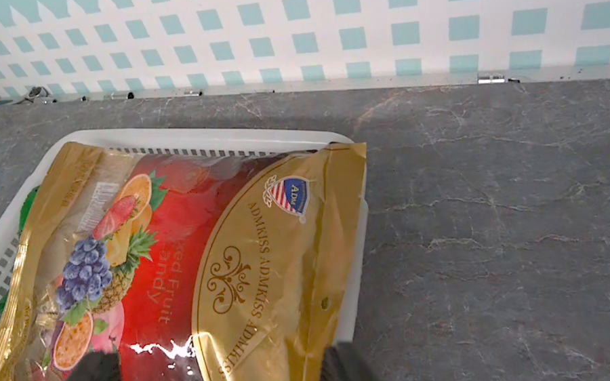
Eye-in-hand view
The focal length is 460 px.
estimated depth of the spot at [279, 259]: 12.5 inches.
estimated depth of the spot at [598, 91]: 19.7 inches.
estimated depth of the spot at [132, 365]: 12.2 inches.
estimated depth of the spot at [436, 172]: 19.1 inches.
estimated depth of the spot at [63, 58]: 26.9 inches.
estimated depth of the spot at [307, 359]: 11.6 inches.
